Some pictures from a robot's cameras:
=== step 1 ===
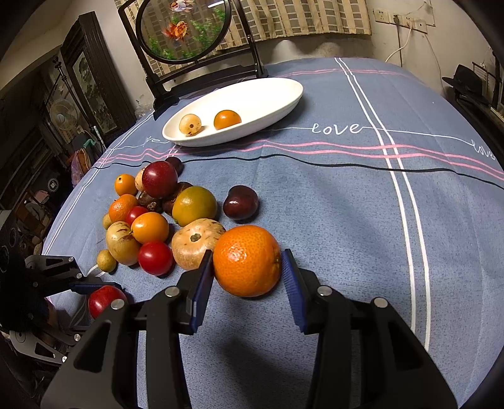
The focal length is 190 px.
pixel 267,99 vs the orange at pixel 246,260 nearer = The orange at pixel 246,260
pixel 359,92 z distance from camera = 26 centimeters
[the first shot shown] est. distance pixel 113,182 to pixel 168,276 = 27 centimeters
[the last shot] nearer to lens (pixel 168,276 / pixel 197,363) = Pixel 197,363
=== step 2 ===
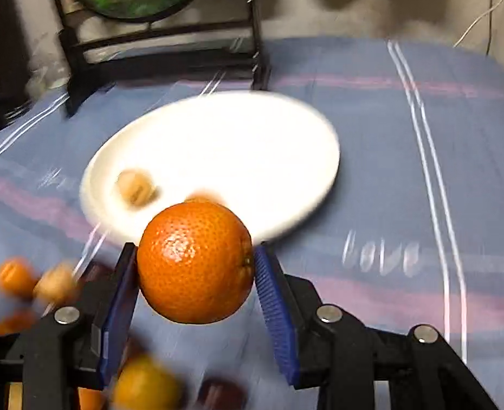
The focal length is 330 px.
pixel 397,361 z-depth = 7 centimeters
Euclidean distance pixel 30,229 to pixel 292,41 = 57 centimeters
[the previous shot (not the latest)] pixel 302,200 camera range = 16 centimeters
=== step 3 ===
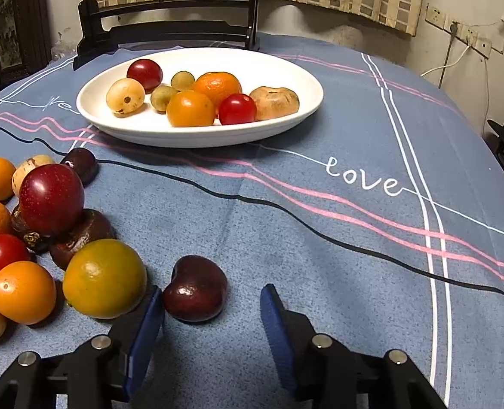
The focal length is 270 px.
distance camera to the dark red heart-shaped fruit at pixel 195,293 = 11 centimeters
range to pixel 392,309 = 13 centimeters
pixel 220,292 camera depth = 11 centimeters
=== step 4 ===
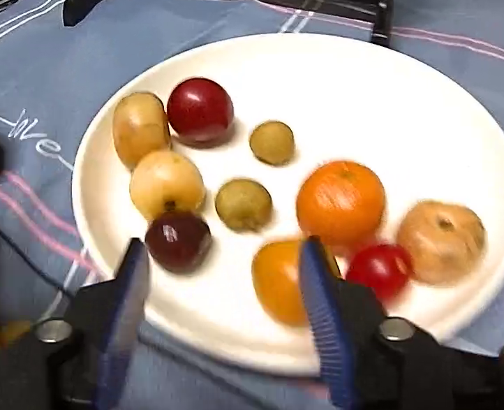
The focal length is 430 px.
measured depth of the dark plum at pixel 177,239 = 20 centimeters
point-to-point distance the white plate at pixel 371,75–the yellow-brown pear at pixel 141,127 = 17 centimeters
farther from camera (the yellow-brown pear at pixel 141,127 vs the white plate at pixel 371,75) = The white plate
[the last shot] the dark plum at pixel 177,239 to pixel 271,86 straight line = 16 centimeters
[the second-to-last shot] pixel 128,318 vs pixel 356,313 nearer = Pixel 128,318
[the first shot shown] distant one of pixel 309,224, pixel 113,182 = Pixel 113,182
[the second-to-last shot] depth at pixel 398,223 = 17 centimeters
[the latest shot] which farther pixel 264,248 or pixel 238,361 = Pixel 264,248
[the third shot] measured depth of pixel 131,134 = 17 centimeters
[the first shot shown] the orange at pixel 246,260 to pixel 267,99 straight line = 32 centimeters
